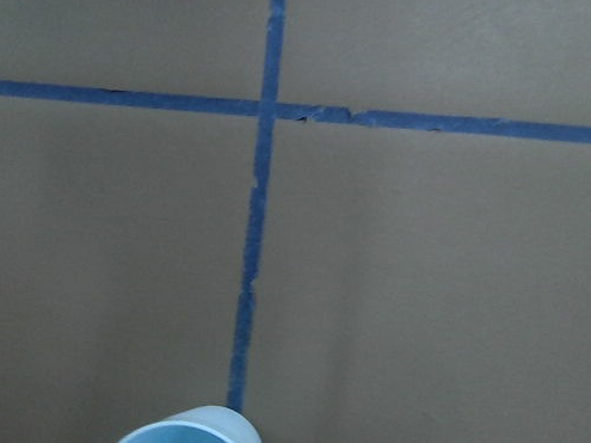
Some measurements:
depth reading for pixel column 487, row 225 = 31.7 centimeters
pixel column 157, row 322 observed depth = 31.5 centimeters
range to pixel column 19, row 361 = 31.5 centimeters
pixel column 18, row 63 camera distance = 33.6 centimeters
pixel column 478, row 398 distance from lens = 30.6 centimeters
